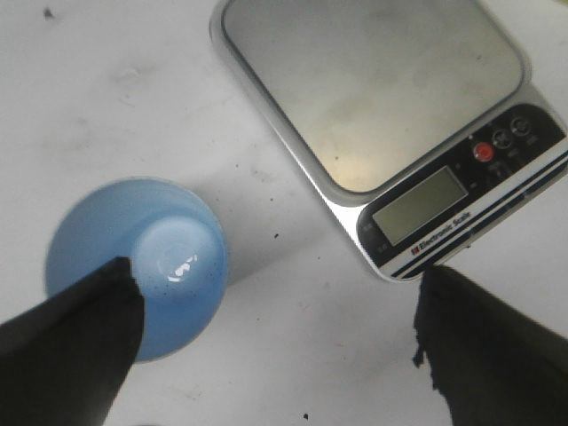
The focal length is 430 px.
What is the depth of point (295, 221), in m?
0.268
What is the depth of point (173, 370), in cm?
25.4
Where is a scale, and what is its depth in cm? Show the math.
Position in the image: (373, 90)
Opposite edges: (293, 158), (494, 18)
Span in the image = sqrt((494 - 293)^2 + (158 - 18)^2) = 245 px
True span: about 14.2 cm
Distance = focal length * true span / span in the image = 430 * 14.2 / 245 = 24.9 cm
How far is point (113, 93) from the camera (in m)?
0.278
